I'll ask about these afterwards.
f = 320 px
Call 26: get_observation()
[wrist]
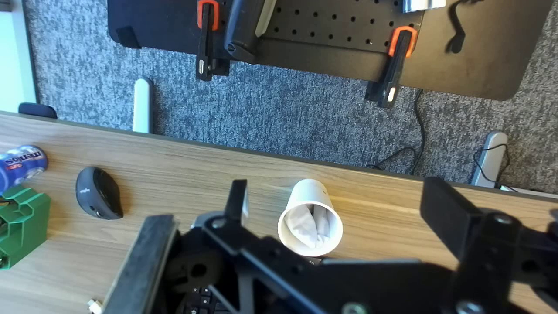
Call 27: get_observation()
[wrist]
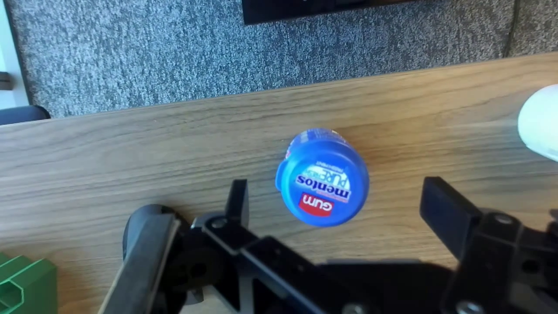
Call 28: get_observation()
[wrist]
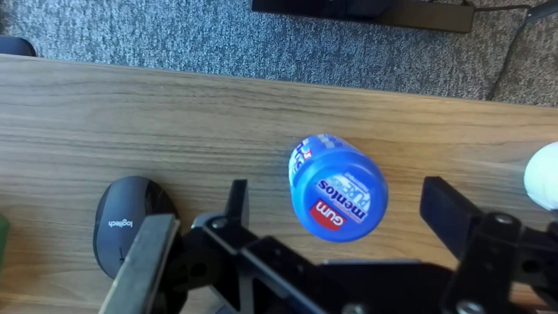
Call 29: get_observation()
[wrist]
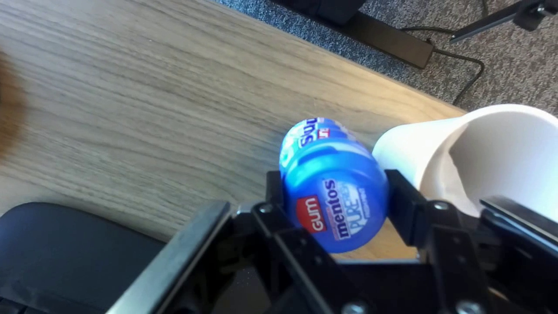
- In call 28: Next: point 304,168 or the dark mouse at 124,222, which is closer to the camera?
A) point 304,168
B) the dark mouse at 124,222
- A)
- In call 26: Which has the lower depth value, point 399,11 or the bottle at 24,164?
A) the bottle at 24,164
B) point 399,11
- B)
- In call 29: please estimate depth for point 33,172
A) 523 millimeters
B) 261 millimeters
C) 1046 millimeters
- B)
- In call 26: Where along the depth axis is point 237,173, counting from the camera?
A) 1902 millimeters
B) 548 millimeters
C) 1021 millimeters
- B)
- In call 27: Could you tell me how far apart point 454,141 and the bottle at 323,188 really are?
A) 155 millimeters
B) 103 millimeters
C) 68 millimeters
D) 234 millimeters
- A)
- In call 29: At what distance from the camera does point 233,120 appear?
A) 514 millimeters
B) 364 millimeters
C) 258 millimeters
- C)
